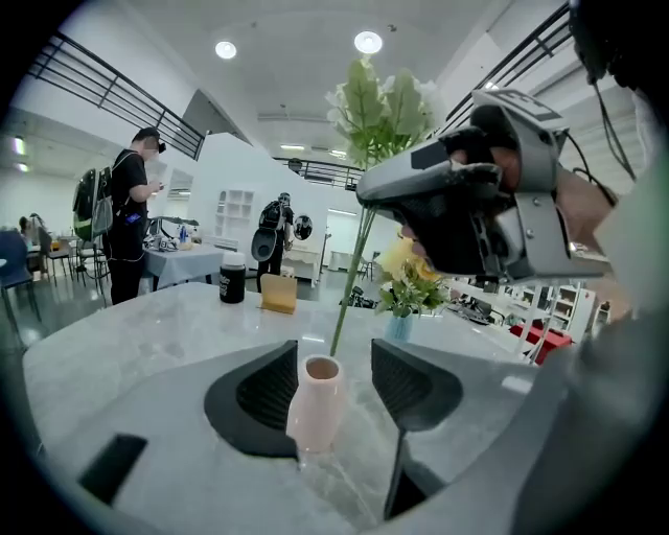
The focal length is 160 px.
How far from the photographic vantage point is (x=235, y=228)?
3.23m

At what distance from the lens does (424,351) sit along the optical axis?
2.68 inches

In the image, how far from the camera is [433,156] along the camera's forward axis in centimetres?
8.1

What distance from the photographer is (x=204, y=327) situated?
298 millimetres

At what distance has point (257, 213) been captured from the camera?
3.29 metres

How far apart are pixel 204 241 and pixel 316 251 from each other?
2.65m

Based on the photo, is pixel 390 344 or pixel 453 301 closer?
pixel 390 344

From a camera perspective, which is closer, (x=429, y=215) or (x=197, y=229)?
(x=429, y=215)

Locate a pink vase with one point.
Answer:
[314,412]

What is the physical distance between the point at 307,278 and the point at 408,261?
331.9 cm

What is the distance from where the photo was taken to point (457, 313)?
1783 millimetres

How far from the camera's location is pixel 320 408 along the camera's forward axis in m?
0.11

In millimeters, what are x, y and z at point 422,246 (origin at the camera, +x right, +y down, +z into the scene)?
(73, -14, 121)

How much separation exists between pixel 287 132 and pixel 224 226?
15.550 feet

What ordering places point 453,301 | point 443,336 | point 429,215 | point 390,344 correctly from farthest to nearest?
point 453,301
point 443,336
point 429,215
point 390,344

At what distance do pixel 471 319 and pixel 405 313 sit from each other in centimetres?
208.7

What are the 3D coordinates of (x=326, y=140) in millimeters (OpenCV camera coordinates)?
(-336, -4880, 5393)

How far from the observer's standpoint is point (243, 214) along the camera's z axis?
3.24 m
